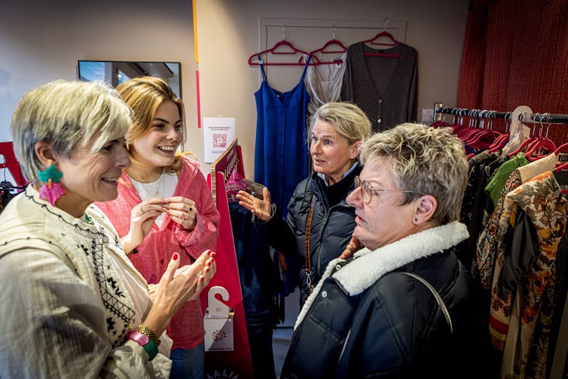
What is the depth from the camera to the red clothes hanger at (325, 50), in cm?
309.8
